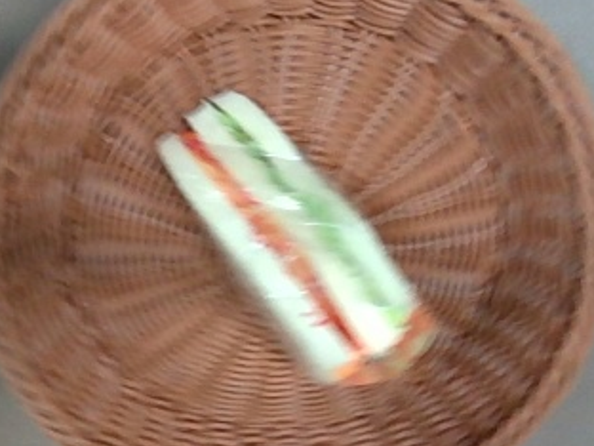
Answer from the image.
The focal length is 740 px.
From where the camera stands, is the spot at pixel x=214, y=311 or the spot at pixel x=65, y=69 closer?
the spot at pixel x=65, y=69

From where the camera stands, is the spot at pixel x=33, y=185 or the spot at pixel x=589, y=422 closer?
the spot at pixel x=33, y=185

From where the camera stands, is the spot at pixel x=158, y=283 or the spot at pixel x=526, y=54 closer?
the spot at pixel x=526, y=54

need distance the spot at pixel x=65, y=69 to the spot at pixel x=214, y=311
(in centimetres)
14.2 cm

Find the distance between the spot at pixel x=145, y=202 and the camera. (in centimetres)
36.6 cm

